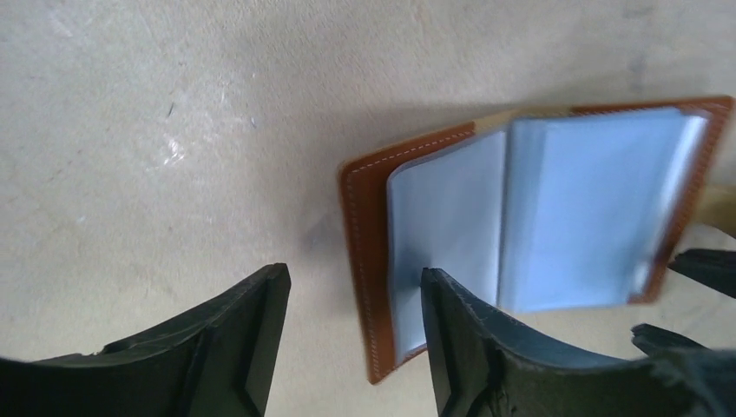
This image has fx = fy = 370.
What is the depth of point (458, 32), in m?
0.133
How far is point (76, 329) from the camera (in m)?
0.177
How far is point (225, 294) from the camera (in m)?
0.106
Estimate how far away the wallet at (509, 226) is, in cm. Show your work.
True size ≈ 14.9 cm
Edges: (352, 273), (707, 168)
Size in the image = √((707 - 352)² + (273 - 168)²) = 370 px
Distance from the camera = focal length · true size / size in the image = 370 · 14.9 / 370 = 14.9 cm
